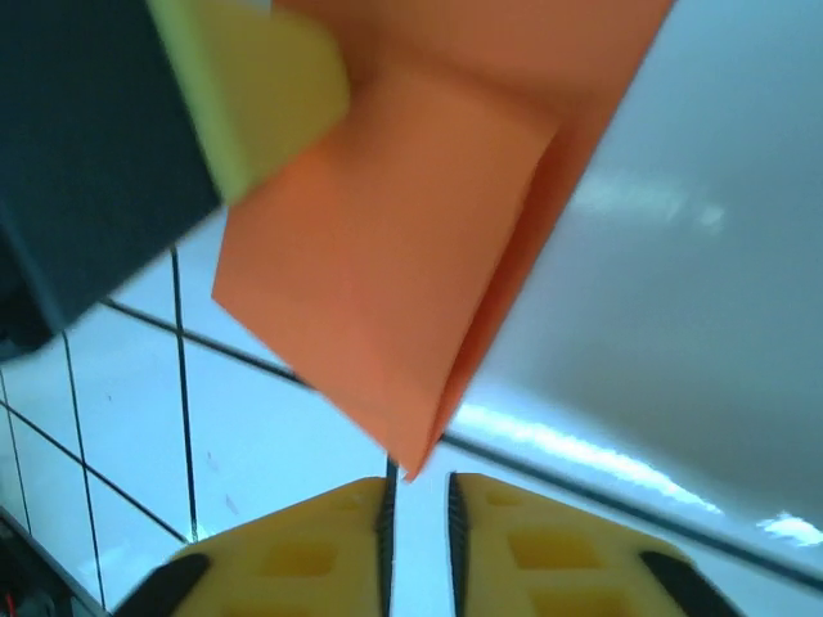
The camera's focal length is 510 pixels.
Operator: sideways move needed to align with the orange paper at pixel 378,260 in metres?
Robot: 0.010 to the left
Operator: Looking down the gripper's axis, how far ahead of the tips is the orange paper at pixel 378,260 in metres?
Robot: 0.054
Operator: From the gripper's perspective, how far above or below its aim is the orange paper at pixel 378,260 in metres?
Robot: 0.027 up
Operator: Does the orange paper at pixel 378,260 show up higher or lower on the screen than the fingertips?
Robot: higher
